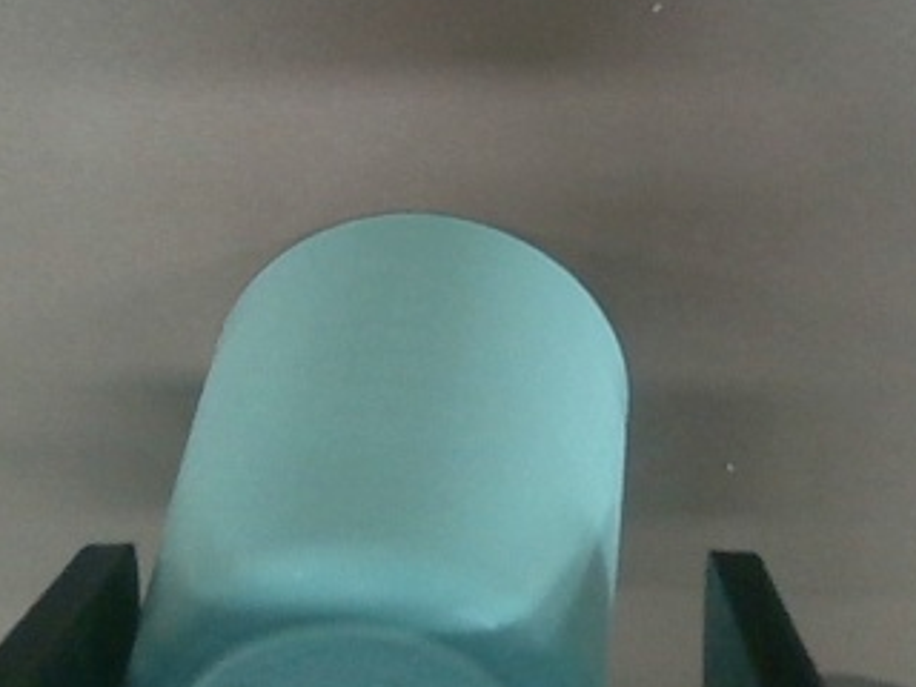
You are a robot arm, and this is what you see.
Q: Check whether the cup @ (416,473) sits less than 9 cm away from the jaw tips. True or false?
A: true
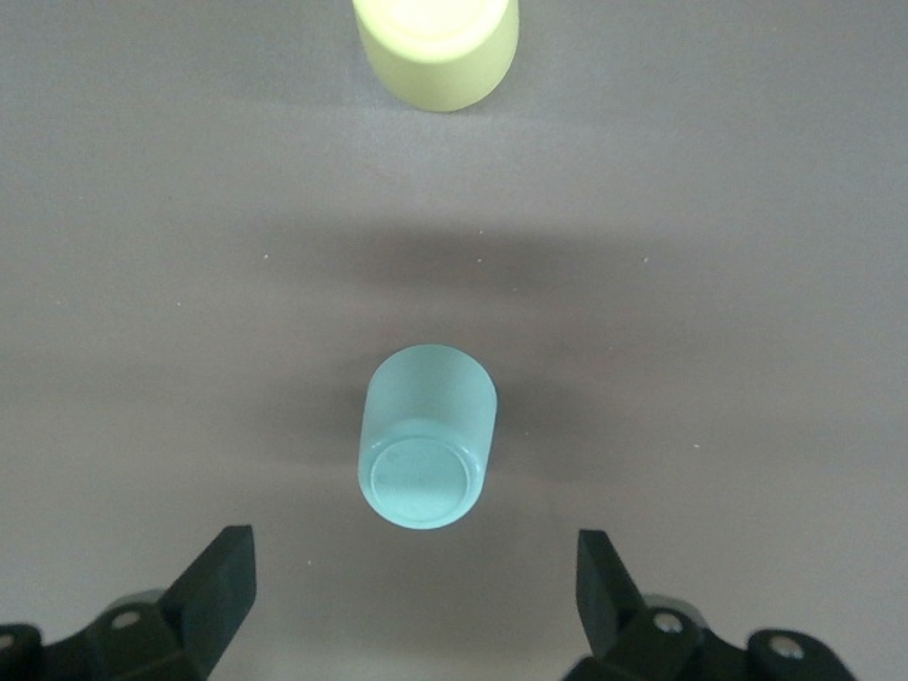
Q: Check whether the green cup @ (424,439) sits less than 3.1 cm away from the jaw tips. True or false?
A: false
